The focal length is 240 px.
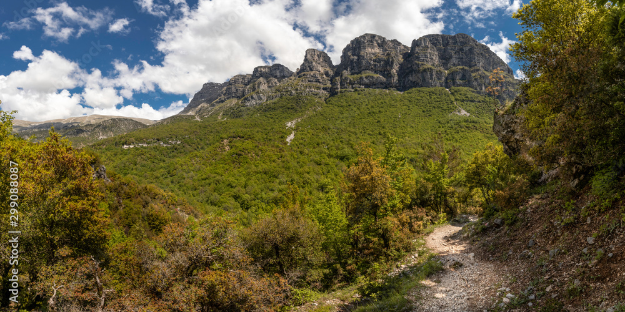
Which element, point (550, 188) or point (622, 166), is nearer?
point (622, 166)

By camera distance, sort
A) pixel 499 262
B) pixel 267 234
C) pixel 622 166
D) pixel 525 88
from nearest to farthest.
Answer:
pixel 622 166 < pixel 499 262 < pixel 525 88 < pixel 267 234

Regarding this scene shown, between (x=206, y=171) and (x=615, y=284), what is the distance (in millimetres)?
78896

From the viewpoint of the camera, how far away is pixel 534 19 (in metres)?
10.2

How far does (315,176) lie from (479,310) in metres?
65.4

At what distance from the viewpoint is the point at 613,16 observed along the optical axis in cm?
675

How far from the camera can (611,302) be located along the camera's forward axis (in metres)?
4.65

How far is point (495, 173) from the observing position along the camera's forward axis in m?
19.3

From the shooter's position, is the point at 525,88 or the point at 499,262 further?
the point at 525,88

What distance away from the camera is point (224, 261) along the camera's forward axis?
469 inches

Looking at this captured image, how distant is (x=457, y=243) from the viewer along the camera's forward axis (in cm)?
1419

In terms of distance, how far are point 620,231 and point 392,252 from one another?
9.58 meters

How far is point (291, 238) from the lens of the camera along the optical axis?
614 inches

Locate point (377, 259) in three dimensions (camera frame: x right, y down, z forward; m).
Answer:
(3.99, 6.43, 14.57)

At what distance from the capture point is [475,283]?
868cm

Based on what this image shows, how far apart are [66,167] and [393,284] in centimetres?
1731

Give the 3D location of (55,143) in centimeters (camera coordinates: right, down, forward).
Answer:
(-1276, -64, 1170)

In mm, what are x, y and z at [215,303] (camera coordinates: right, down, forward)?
(-4310, 6598, 10531)

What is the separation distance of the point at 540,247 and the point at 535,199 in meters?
4.13

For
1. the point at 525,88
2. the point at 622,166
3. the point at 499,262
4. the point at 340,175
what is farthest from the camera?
the point at 340,175

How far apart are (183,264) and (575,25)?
19037 millimetres

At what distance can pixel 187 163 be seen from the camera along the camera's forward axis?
7594cm

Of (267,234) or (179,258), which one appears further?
(267,234)
